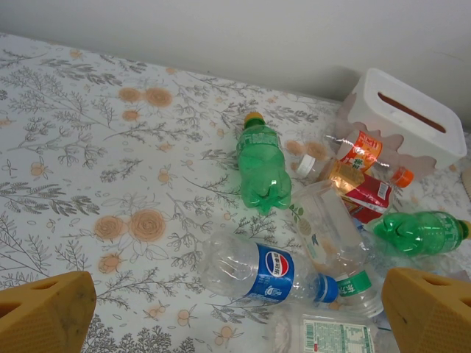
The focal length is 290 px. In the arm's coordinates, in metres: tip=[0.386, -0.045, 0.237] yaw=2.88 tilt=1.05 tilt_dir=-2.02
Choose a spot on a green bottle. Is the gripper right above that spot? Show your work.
Green bottle: at (266, 187)
Going straight down, the gripper lands at: (166, 338)
Error right in the picture ~ 0.089 m
Error up in the picture ~ 0.150 m
Picture right, in the arm's axes = (cos(yaw), sin(yaw)) = (cos(2.88), sin(2.88)) = (-0.966, 0.259)
Picture up, in the arm's axes = (-sin(yaw), cos(yaw)) = (-0.259, -0.966)
Move = error right * picture right + error up * picture up = 0.089 * (-0.966, 0.259) + 0.150 * (-0.259, -0.966) = (-0.125, -0.122) m
Goal = tip + move = (0.386, -0.045) + (-0.125, -0.122) = (0.261, -0.167) m
Length of the move = sqrt((-0.125)**2 + (-0.122)**2) = 0.175 m
Lined up (within 0.02 m)? 0.175 >= 0.02, so no
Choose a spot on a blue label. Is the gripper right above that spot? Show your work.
Blue label: at (274, 282)
Going straight down, the gripper lands at: (166, 338)
Error right in the picture ~ 0.093 m
Error up in the picture ~ 0.047 m
Picture right, in the arm's axes = (cos(yaw), sin(yaw)) = (cos(2.88), sin(2.88)) = (-0.966, 0.259)
Picture up, in the arm's axes = (-sin(yaw), cos(yaw)) = (-0.259, -0.966)
Move = error right * picture right + error up * picture up = 0.093 * (-0.966, 0.259) + 0.047 * (-0.259, -0.966) = (-0.102, -0.021) m
Goal = tip + move = (0.386, -0.045) + (-0.102, -0.021) = (0.284, -0.066) m
Length of the move = sqrt((-0.102)**2 + (-0.021)**2) = 0.104 m
Lined up (within 0.02 m)? 0.104 >= 0.02, so no
